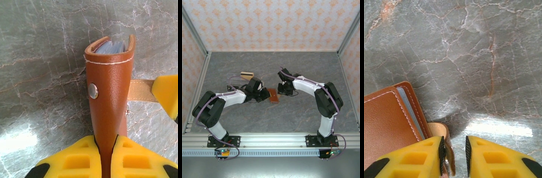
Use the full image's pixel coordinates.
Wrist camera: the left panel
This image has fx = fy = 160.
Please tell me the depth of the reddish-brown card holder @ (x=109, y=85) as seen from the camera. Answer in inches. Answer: 2.4 inches
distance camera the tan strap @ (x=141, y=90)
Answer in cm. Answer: 14.3 centimetres
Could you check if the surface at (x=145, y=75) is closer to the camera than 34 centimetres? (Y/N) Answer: Y
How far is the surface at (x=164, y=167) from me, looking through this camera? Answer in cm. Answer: 5.9 centimetres
